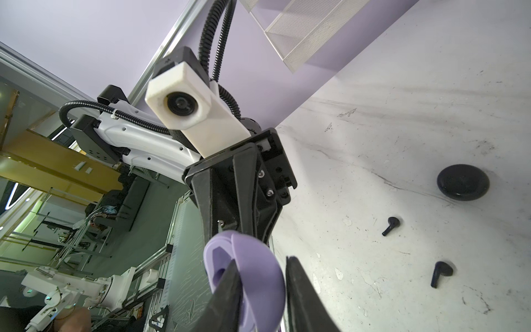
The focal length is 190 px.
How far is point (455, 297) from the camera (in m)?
0.220
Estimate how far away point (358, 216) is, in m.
0.338
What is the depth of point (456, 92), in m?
0.326
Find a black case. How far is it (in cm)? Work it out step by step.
Pixel: (462, 182)
Opposite edges: (463, 164), (463, 200)
Size in pixels = 200 − 164 = 36 px
Actual size ≈ 4.8 cm
Distance = focal length × actual size / size in pixels = 190 × 4.8 / 36 = 25.3 cm
